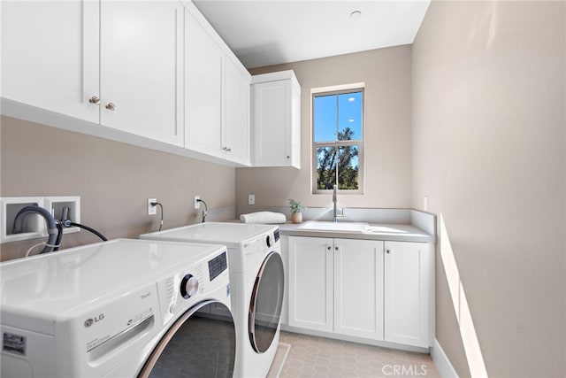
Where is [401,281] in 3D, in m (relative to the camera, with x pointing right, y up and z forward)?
(0.85, -0.67, 1.71)

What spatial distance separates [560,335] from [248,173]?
2.39 m

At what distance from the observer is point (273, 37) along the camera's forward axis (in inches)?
83.0

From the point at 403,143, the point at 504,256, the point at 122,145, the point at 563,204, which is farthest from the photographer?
the point at 403,143

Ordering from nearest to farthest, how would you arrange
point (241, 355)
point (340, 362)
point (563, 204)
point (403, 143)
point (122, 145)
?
point (563, 204)
point (241, 355)
point (122, 145)
point (340, 362)
point (403, 143)

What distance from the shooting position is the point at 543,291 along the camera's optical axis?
29.3 inches

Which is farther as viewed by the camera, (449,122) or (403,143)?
(403,143)

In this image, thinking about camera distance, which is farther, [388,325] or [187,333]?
[388,325]

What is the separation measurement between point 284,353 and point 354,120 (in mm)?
2189

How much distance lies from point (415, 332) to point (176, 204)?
1.94 metres

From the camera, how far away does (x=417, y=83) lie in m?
2.07

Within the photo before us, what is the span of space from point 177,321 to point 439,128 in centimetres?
182

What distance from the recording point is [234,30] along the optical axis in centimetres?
200

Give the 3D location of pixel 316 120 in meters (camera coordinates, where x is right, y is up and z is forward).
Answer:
(0.36, 0.75, 2.61)

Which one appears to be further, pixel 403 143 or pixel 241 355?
pixel 403 143

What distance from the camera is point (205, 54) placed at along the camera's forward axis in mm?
1559

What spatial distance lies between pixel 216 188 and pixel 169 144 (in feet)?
3.40

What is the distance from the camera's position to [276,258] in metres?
1.50

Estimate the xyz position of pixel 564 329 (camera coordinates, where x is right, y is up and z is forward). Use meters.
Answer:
(0.80, -0.40, 0.68)

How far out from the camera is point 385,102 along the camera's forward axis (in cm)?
233

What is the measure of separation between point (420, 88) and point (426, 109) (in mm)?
267

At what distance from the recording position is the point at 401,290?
1.71 m

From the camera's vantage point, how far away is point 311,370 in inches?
62.2
